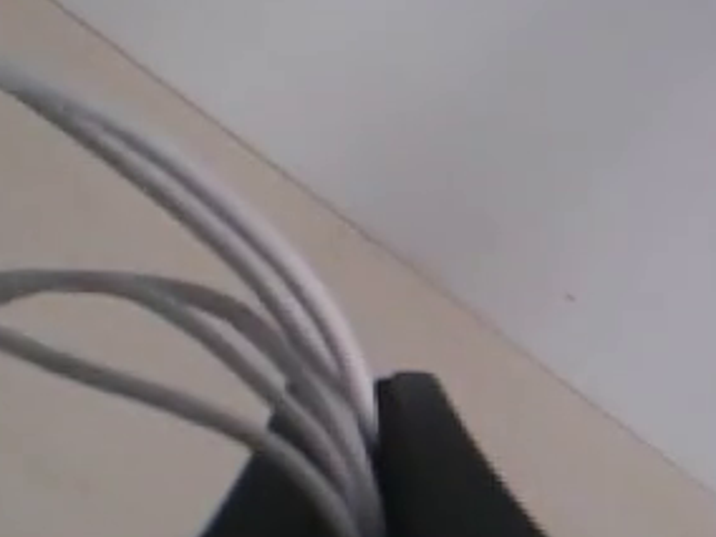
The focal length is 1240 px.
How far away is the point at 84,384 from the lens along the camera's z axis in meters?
0.490

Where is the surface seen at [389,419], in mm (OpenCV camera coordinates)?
(3, 13, 107)

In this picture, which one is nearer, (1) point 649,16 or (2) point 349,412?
(2) point 349,412

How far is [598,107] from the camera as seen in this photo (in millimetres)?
518

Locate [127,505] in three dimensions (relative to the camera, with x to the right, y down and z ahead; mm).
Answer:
(-85, 86, 470)

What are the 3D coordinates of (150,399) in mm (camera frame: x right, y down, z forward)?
(-82, 51, 502)

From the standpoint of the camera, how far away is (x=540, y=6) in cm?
49.9

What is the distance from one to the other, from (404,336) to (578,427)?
0.321 feet

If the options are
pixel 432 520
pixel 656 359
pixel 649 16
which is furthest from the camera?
pixel 656 359

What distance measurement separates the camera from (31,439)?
464 millimetres

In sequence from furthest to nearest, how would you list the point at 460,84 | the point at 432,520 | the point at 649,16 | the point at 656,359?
the point at 656,359 → the point at 460,84 → the point at 649,16 → the point at 432,520

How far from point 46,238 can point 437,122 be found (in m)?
0.177

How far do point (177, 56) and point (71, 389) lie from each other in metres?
0.177

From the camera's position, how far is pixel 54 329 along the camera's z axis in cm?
49.8

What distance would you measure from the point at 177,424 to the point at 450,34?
196mm

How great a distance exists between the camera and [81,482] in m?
0.465

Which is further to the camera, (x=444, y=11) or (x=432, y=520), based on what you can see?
(x=444, y=11)

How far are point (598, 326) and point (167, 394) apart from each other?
8.11 inches

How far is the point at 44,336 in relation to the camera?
0.494m

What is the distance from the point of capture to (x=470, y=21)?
51.6 cm

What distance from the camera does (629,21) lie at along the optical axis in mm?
490

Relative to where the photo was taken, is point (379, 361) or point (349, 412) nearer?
point (349, 412)

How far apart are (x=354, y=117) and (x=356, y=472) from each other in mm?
471
